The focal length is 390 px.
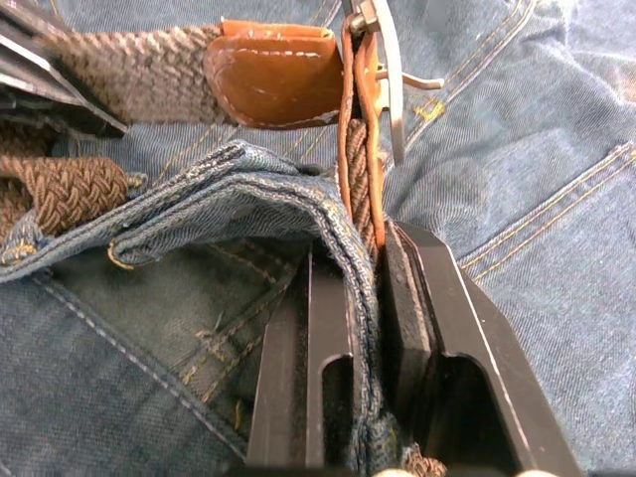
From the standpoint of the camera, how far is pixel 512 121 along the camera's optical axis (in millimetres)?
165

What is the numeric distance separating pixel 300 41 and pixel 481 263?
0.293 ft

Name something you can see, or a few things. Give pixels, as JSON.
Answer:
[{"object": "buckle", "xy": [387, 70]}]

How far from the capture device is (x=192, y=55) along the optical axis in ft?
0.322

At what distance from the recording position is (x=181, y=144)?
0.489 ft

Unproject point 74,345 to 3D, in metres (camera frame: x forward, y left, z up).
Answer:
(0.103, 0.065, -0.030)

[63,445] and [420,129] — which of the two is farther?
[420,129]

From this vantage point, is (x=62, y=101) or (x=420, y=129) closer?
(x=62, y=101)

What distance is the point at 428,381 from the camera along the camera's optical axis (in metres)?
0.060

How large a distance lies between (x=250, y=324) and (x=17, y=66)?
91 millimetres

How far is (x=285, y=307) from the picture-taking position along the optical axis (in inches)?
2.59

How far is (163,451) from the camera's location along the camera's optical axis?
9.4 cm

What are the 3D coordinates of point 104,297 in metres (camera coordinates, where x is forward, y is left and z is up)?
(0.108, 0.060, -0.018)

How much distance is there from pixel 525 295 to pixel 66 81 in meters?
0.152

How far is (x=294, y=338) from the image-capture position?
62 millimetres

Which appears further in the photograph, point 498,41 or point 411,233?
point 498,41

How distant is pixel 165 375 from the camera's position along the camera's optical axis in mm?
100

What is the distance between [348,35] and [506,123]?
106mm
